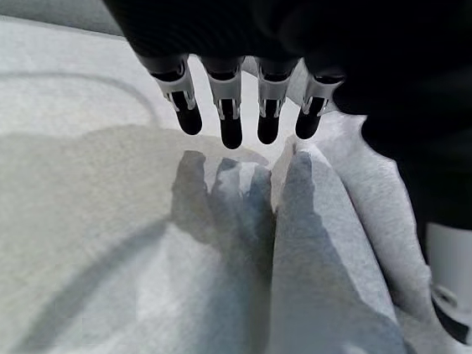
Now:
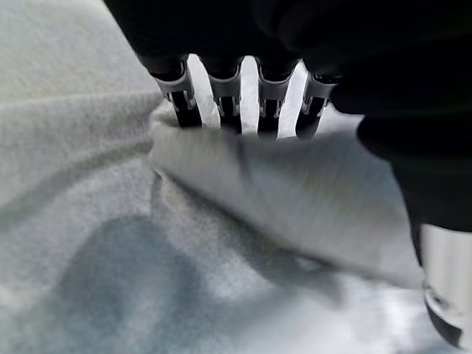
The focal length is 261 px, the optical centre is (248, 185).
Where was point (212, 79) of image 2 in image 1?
on the gripper
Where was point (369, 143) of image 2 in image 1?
on the gripper
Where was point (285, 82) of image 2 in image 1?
on the gripper
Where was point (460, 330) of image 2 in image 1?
on the gripper
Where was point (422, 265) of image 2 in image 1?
on the gripper
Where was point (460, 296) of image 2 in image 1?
on the gripper
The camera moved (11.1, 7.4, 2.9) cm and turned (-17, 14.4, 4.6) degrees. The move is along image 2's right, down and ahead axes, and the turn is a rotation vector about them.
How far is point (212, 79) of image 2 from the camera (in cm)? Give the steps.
Match in image 1: it moves with the camera, so can't triangulate
Depth: about 11.6 cm
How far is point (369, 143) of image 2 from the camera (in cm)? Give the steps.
Match in image 1: it moves with the camera, so can't triangulate
Depth: about 6.7 cm
